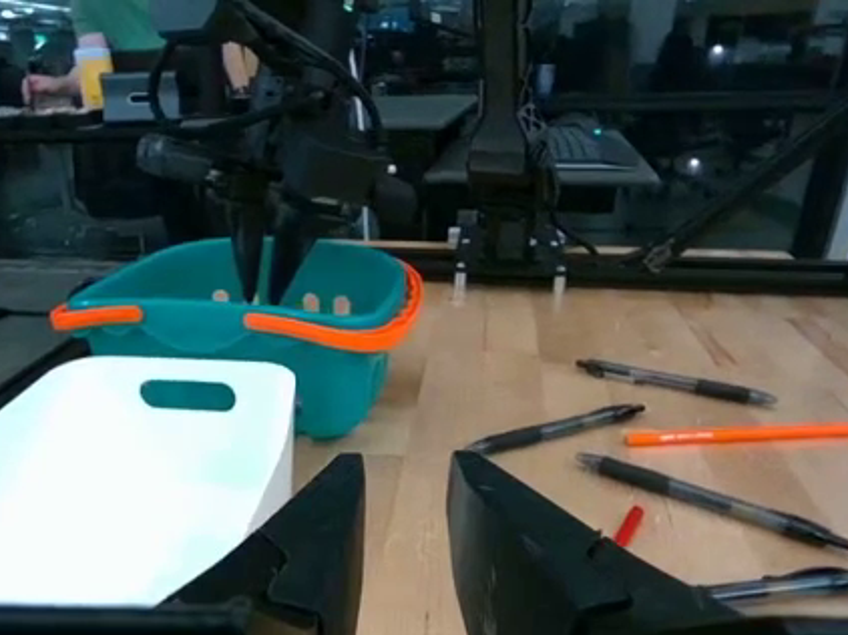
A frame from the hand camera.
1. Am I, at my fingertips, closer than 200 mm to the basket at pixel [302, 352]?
No.
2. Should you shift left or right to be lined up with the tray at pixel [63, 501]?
Should be left.
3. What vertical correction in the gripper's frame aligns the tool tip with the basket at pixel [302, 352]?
It's 72 mm down in the gripper's frame.
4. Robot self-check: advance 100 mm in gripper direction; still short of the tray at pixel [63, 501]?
Yes.
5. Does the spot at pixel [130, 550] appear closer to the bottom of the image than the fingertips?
Yes.
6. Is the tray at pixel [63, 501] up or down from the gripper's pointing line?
The gripper should go down.
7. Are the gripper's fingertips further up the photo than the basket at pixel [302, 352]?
No.
